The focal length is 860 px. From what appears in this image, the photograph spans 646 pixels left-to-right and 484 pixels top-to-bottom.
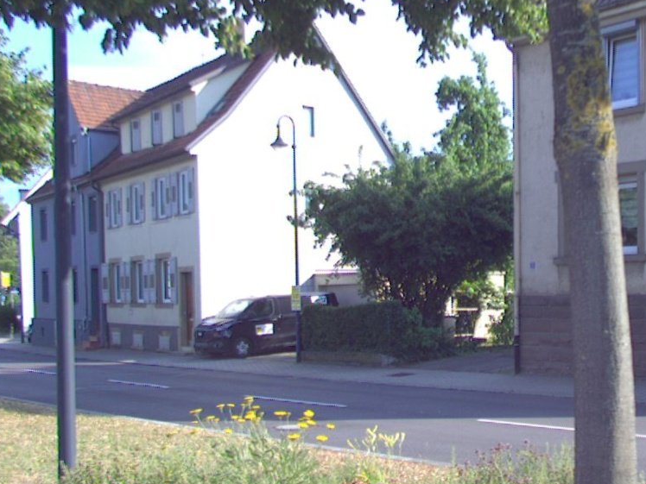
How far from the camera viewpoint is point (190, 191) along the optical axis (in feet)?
101

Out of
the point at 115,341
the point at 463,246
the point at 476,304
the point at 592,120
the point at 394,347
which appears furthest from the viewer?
the point at 115,341

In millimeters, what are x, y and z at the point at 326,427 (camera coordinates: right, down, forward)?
(55, 2444, 11652)

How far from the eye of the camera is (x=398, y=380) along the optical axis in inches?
771

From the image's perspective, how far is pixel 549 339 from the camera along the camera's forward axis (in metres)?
17.7

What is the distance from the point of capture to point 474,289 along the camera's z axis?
27.8m

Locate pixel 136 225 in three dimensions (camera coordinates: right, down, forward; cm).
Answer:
(-703, -54, 3524)

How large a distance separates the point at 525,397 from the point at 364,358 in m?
7.80

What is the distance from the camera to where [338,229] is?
946 inches

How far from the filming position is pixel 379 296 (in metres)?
26.2

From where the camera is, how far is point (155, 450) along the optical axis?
926 centimetres

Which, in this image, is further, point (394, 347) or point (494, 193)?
point (494, 193)

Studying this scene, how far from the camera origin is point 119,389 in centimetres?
1951

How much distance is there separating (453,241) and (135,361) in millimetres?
12935

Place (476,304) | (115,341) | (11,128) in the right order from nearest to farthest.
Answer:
(11,128) → (476,304) → (115,341)

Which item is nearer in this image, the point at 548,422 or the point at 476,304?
the point at 548,422

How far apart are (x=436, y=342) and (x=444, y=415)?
1005cm

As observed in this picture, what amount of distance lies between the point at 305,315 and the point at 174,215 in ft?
28.9

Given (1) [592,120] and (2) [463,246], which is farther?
(2) [463,246]

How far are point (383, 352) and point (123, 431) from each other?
40.2 ft

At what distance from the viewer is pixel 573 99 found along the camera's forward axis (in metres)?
3.70

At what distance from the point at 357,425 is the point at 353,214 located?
12.4m

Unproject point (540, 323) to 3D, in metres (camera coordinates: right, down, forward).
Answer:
(4.65, 1.70, 17.98)
